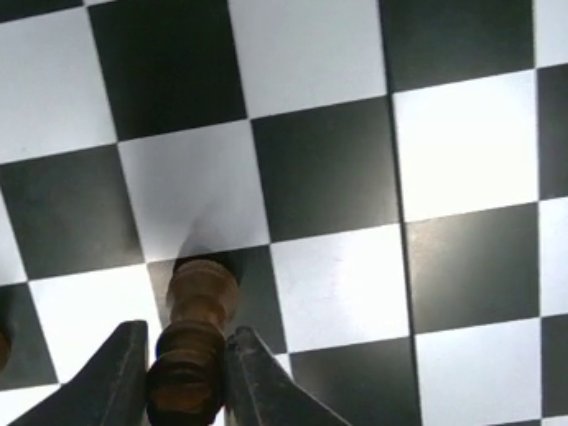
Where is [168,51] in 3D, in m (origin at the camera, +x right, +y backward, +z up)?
(-0.026, -0.161, 0.036)

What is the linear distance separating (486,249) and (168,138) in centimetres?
8.2

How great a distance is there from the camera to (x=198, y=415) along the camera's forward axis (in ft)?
0.419

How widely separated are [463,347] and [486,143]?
0.178 feet

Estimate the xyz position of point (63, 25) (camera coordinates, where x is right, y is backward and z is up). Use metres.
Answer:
(-0.050, -0.158, 0.042)

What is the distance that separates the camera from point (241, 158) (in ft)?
0.559

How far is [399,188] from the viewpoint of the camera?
17.5cm

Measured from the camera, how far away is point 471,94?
16.9 cm

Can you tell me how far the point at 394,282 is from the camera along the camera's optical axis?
0.183 metres

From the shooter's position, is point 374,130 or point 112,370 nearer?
point 112,370

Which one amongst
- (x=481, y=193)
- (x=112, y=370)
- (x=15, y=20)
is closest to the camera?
(x=112, y=370)

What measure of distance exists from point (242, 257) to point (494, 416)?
0.083 m

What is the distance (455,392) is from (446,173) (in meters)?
0.061

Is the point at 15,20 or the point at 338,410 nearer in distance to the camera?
the point at 15,20

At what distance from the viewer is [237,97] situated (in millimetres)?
165

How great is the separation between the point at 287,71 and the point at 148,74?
0.103 ft

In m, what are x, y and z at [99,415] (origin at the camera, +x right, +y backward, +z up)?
(-0.024, -0.088, -0.026)

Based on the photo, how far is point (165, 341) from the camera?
14.2 cm

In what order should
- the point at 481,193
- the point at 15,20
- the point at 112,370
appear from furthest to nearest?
1. the point at 481,193
2. the point at 15,20
3. the point at 112,370

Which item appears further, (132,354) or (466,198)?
(466,198)

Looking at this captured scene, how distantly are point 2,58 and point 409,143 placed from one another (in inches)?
3.78

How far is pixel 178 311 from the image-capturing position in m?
0.159

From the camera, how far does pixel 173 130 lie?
0.167 m
